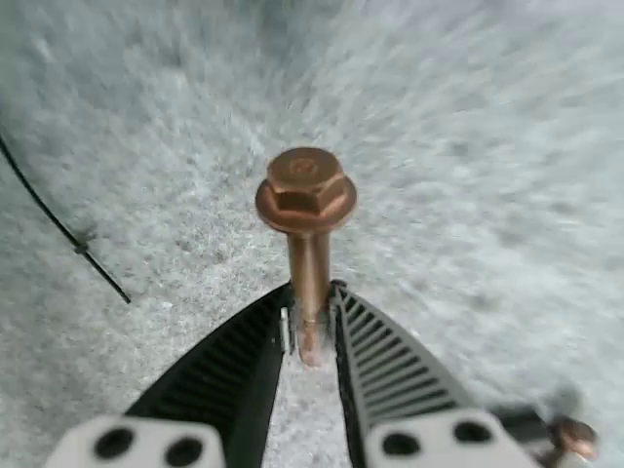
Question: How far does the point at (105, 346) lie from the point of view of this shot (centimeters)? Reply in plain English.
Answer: I'd say 23cm.

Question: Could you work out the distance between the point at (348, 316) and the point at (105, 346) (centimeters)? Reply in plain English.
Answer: 16cm

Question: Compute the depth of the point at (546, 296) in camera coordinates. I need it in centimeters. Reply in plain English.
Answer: 22cm, roughly.

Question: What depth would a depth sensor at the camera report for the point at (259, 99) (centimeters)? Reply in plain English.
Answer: Estimated at 18cm.

